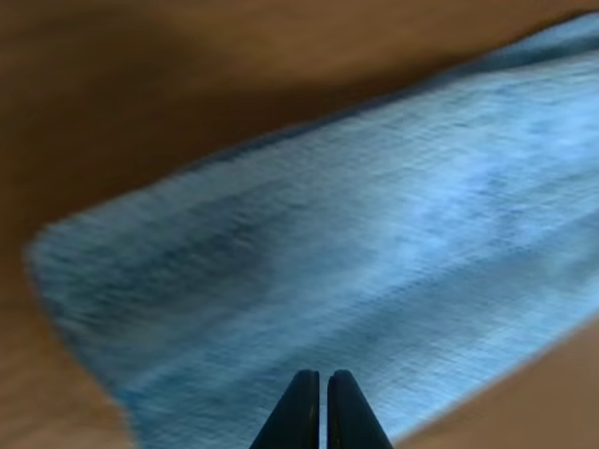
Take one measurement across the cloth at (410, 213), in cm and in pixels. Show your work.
Physical size: about 10.6 cm
Endpoints: (369, 104), (477, 391)
Size in the image = sqrt((477 - 369)^2 + (391 - 104)^2) = 307 px
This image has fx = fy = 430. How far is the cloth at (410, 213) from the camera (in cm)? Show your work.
Depth = focal length * physical size / size in the image = 430 * 10.6 / 307 = 14.8 cm
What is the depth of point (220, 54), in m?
0.15
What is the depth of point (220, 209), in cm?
11.1
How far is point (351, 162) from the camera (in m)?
0.13
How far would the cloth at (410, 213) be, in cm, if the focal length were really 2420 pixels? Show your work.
Depth = focal length * physical size / size in the image = 2420 * 10.6 / 307 = 83.6 cm
